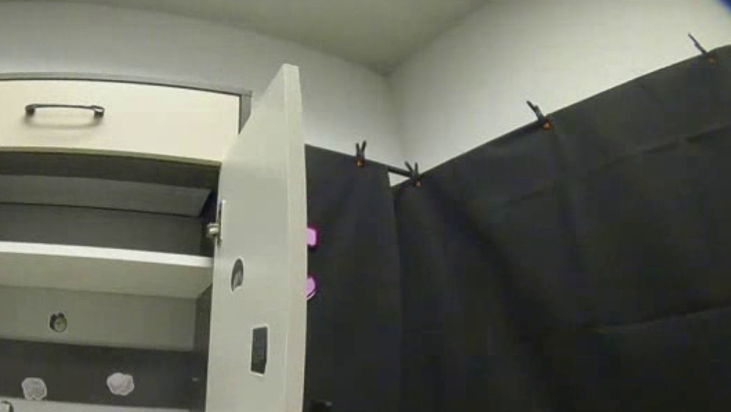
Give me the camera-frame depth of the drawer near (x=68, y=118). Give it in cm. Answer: Maybe 54.9 cm.
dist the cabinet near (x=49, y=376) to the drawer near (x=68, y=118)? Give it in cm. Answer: It's about 51.4 cm.
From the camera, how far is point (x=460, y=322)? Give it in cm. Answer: 116.1 cm from the camera.
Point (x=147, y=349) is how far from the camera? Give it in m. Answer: 0.684 m from the camera.
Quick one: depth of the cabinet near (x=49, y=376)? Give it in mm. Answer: Around 561 mm.
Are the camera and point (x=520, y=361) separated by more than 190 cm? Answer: no
